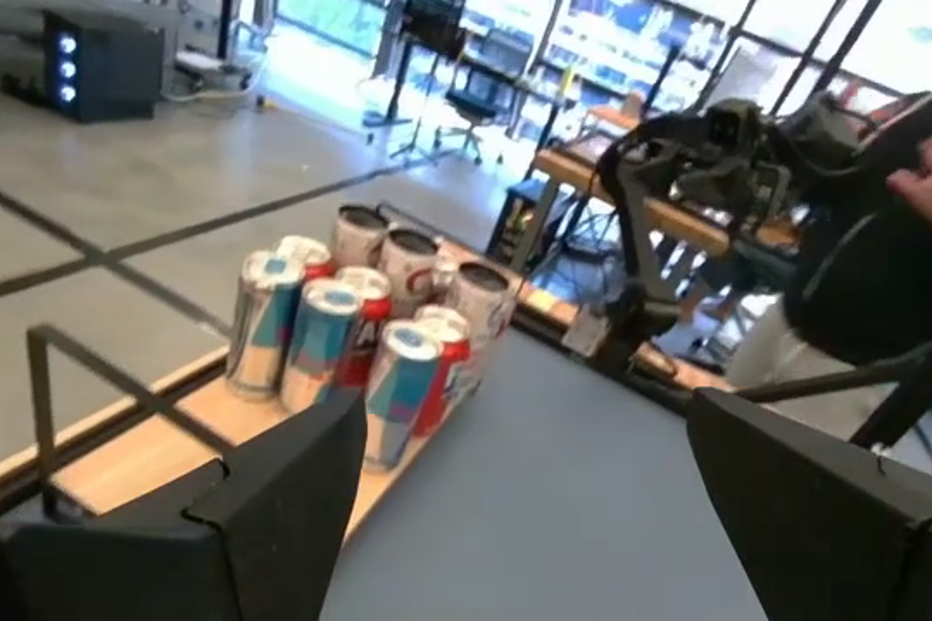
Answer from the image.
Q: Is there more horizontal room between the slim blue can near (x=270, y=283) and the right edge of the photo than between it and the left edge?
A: yes
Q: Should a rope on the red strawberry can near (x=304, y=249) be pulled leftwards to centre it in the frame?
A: no
